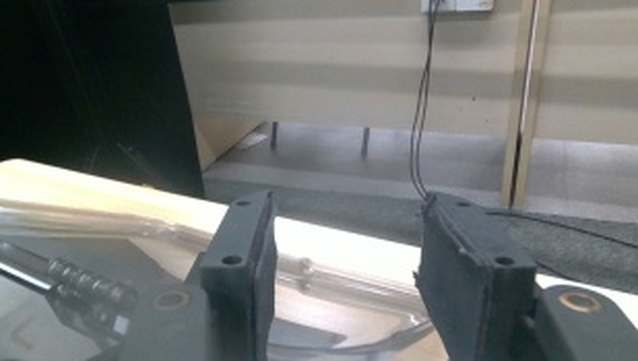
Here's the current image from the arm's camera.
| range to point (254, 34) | 140 centimetres |
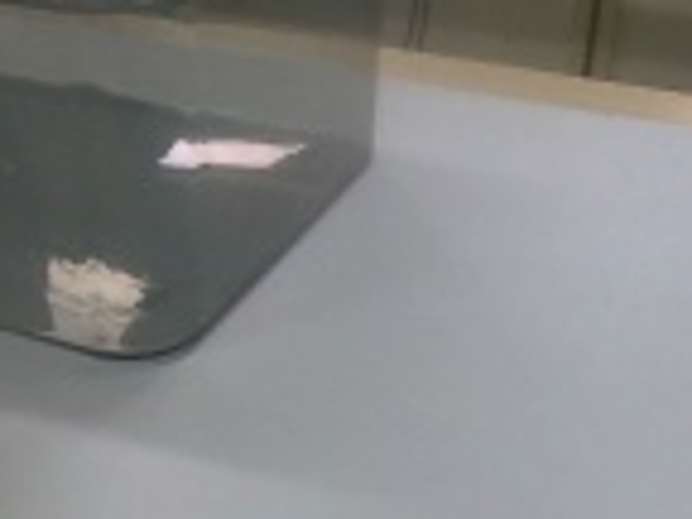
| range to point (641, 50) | 153 centimetres |
